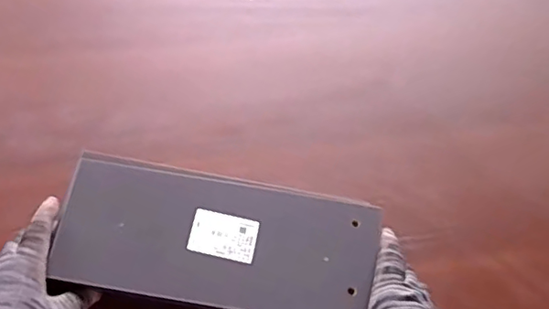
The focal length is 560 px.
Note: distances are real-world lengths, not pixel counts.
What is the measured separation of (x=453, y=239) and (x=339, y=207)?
0.464ft

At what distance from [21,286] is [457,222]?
0.430 m

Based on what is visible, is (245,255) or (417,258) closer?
(245,255)

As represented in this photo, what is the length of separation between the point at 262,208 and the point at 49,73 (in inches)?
12.48

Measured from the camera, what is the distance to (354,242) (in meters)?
0.529

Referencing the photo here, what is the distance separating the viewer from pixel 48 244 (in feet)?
1.573

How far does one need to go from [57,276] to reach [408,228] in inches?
13.95

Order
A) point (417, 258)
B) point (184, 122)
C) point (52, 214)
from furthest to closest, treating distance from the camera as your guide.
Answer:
point (184, 122) > point (417, 258) > point (52, 214)

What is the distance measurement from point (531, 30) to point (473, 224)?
1.006 ft

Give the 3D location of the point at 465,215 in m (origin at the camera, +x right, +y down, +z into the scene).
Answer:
(0.199, 0.063, 0.607)

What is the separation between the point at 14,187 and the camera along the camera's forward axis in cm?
55.9

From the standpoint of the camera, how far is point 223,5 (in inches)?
27.75

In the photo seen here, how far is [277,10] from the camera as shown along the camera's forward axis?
0.712m

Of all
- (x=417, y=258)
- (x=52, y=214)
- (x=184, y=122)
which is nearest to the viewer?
(x=52, y=214)

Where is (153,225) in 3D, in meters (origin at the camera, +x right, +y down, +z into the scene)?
(-0.113, 0.066, 0.514)

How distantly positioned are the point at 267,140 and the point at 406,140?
0.512 feet

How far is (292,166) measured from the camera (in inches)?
25.13

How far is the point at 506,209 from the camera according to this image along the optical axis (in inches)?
24.12

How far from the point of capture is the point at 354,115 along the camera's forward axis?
0.657 m

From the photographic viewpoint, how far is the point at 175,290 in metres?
0.499

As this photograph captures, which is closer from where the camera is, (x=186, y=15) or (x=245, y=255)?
(x=245, y=255)

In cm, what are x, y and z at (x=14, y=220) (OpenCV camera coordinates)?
(-26.3, 6.7, 54.6)
